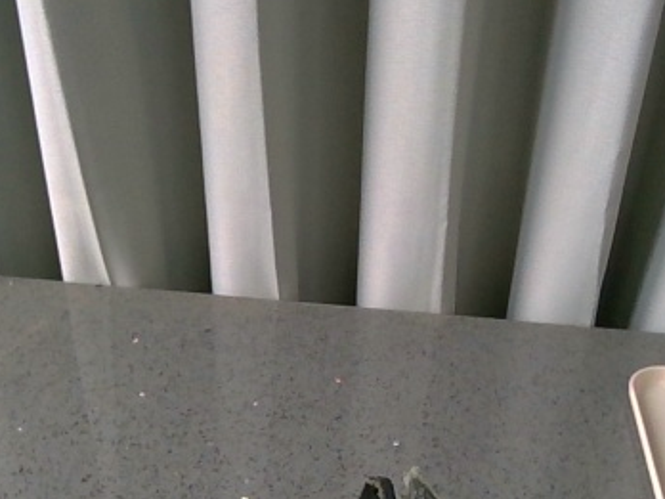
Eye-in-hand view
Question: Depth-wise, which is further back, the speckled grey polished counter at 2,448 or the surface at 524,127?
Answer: The surface at 524,127 is the more distant one.

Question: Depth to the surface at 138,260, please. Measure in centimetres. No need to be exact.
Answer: Maybe 69 cm.

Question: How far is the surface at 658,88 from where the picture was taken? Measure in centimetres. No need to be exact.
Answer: The surface at 658,88 sits about 59 cm away.

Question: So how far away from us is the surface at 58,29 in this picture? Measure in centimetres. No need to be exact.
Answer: That's 56 cm.

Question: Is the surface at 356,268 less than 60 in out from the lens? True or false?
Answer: true

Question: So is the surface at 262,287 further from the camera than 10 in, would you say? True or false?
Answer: true

